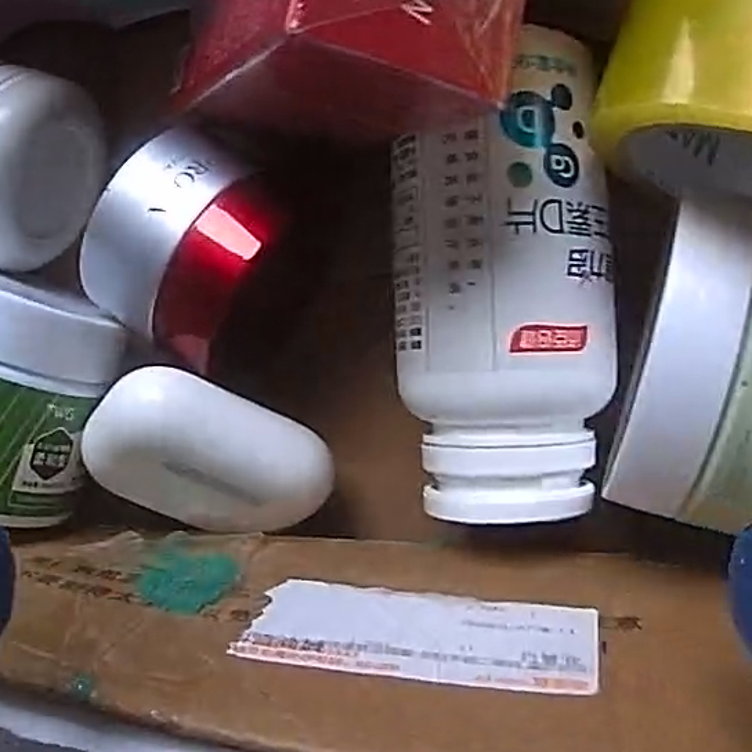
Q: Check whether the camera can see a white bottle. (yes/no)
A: Yes.
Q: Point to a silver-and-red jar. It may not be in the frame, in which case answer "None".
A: (187, 237)
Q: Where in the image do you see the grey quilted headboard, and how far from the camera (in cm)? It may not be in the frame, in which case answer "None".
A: None
